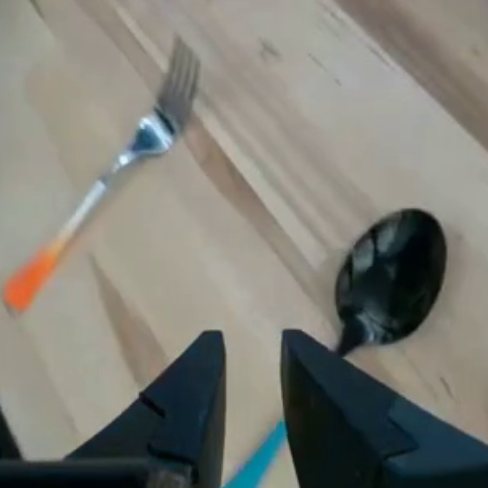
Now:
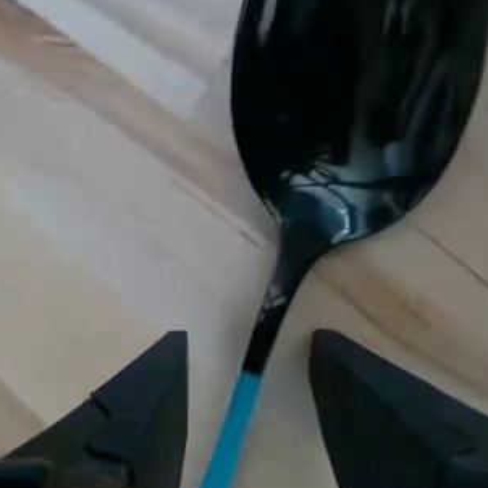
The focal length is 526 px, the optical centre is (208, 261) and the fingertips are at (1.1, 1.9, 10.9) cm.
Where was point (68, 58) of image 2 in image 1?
[261, 214]
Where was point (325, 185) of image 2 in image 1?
[368, 320]
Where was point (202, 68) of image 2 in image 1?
[328, 248]
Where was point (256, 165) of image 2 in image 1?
[340, 299]
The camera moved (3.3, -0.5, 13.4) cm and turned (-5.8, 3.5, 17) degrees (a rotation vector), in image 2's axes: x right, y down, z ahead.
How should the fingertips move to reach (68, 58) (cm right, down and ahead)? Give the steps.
In image 1: (261, 214)
Lens distortion: small
With the camera's turn undone = (261, 214) rotated by (5.8, -3.5, -17) degrees = (206, 152)
Disparity in x = 206 - 68 = 138 px
Pixels from centre = 206 - 208 = -2 px
Depth = (focal length * move right - pixels from centre * move ahead) / disparity = (526 * 3.3 - (-2) * 13.4) / 138 = (1735.8 - (-26.8)) / 138 = 1762.6 / 138 = 12.8 cm
Right of the camera = (x - centre x) * depth / focal length = (68 - 208) * 12.8 / 526 = -3.4 cm
Down from the camera = (y - centre y) * depth / focal length = (58 - 261) * 12.8 / 526 = -4.9 cm
From the fingertips = (right, down, depth) - fingertips = (-3.4, -4.9, 12.8) - (1.1, 1.9, 10.9) = (-4.5, -6.8, 1.9) cm
Between the fingers? no
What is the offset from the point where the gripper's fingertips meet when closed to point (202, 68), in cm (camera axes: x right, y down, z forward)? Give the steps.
In image 1: (328, 248)
Lens distortion: small
With the camera's turn undone = (328, 248) rotated by (5.8, -3.5, -17) degrees = (279, 166)
Disparity in y = 166 - 68 = 98 px
Pixels from centre = 166 - 261 = -95 px
Depth = (focal length * move down - pixels from centre * move ahead) / disparity = (526 * (-0.5) - (-95) * 13.4) / 98 = (-263 - (-1273)) / 98 = 1010 / 98 = 10.3 cm
Right of the camera = (x - centre x) * depth / focal length = (202 - 208) * 10.3 / 526 = -0.1 cm
Down from the camera = (y - centre y) * depth / focal length = (68 - 261) * 10.3 / 526 = -3.8 cm
From the fingertips = (right, down, depth) - fingertips = (-0.1, -3.8, 10.3) - (1.1, 1.9, 10.9) = (-1.2, -5.7, -0.6) cm
Between the fingers? no
